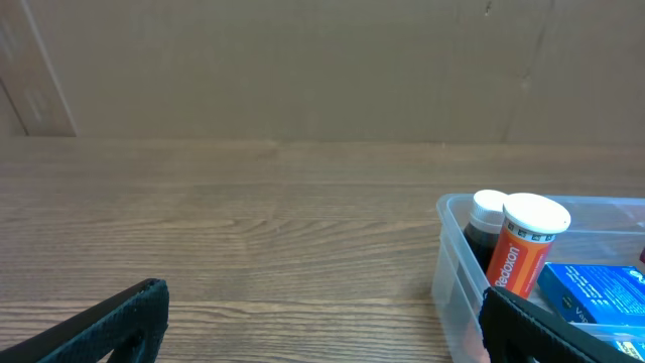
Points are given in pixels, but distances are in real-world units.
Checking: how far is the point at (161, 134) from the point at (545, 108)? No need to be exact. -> 72 cm.
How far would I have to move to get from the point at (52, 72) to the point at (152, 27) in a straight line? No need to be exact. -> 20 cm.
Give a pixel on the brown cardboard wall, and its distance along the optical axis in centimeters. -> (301, 61), 55 cm
